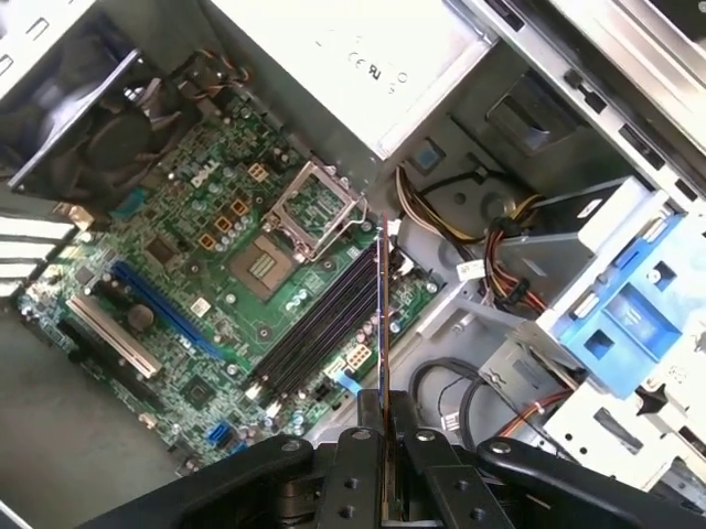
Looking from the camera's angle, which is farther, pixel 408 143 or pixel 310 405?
pixel 310 405

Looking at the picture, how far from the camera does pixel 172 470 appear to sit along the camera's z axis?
336 millimetres

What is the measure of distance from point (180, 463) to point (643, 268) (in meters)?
0.345

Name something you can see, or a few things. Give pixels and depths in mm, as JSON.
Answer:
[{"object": "processor socket", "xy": [265, 259], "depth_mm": 349}]

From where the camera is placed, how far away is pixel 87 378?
34.8 cm

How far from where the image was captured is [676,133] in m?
0.194

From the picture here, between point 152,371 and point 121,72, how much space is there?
222 millimetres

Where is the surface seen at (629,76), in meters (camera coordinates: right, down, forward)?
(0.122, -0.086, 0.192)

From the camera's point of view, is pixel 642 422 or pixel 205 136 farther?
pixel 205 136

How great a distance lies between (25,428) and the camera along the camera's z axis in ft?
0.886

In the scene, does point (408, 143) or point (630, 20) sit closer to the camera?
point (630, 20)

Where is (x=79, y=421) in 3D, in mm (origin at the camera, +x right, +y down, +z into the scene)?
(-195, 108, 306)

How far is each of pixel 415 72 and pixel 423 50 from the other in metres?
0.011

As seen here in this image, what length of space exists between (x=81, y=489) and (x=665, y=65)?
1.268 ft

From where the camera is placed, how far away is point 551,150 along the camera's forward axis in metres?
0.265

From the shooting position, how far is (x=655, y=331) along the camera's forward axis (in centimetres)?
20.6

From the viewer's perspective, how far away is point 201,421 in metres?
0.352

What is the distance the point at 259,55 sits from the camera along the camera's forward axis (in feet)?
0.724
